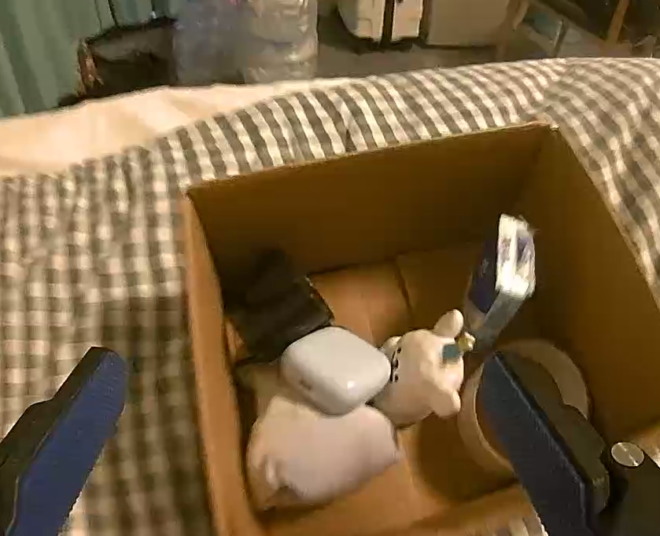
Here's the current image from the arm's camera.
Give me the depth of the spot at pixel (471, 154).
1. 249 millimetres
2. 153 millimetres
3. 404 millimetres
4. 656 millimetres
1
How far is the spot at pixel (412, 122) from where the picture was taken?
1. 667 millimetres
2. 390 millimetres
2
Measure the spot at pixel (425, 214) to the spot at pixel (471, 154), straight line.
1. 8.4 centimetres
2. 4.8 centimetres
2
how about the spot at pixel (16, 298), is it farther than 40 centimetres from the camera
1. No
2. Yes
1
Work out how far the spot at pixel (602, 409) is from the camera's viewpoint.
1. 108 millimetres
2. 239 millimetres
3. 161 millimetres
2
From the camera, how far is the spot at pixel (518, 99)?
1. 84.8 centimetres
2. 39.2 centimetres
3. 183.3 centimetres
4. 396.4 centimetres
2
